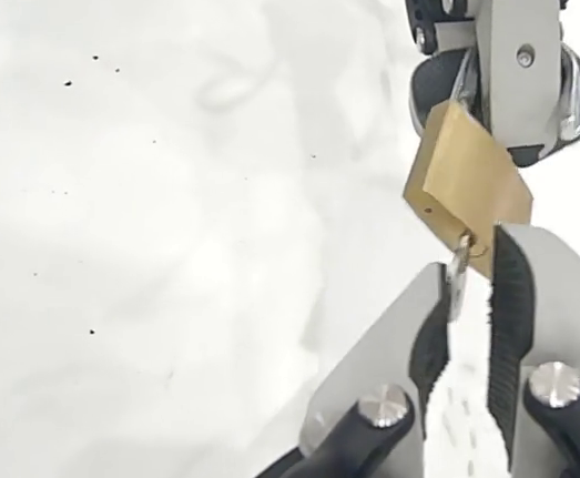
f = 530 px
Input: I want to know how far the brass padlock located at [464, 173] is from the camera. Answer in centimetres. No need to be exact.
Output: approximately 13 centimetres
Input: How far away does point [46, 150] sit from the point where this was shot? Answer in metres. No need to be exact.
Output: approximately 0.31 metres
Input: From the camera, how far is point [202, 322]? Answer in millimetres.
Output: approximately 274 millimetres
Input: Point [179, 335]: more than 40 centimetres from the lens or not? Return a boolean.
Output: false
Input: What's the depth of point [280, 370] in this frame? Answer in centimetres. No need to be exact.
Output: approximately 26 centimetres
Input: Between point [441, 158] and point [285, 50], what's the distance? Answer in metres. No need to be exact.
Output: approximately 0.23 metres
